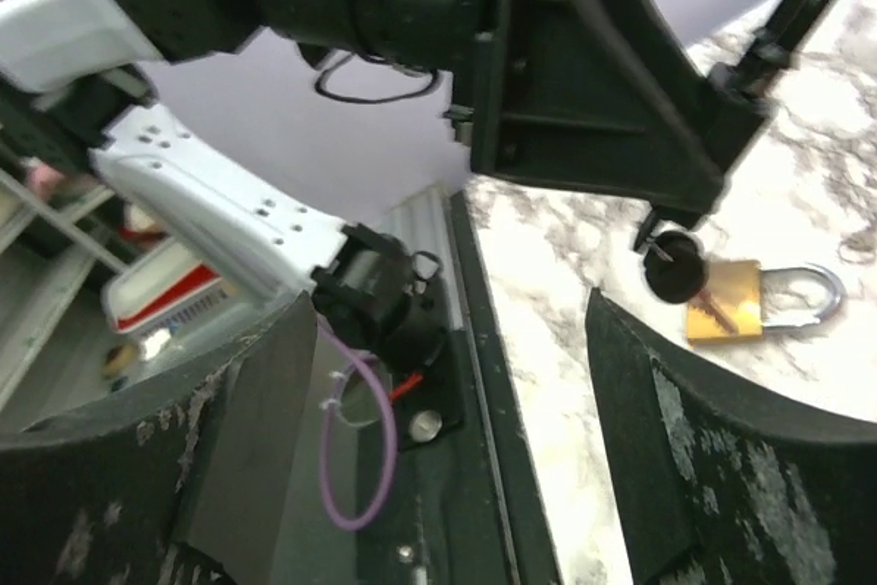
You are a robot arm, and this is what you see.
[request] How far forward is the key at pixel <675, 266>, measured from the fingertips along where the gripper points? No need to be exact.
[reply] The remaining forward travel before the fingers are even with the key at pixel <675, 266> is 0.06 m.
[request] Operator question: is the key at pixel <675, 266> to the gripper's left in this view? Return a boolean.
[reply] False
